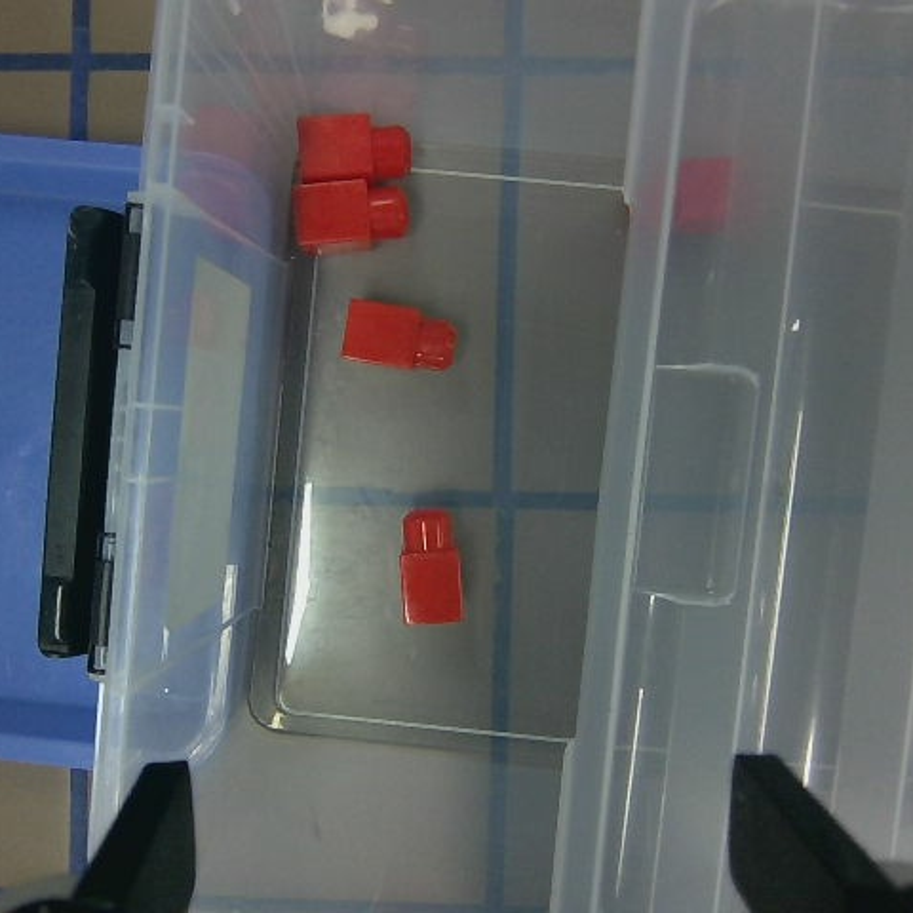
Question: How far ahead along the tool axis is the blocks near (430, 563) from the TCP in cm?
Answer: 29.2 centimetres

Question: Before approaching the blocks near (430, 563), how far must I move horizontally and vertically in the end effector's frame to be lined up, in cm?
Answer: 0.8 centimetres to the right and 2.9 centimetres down

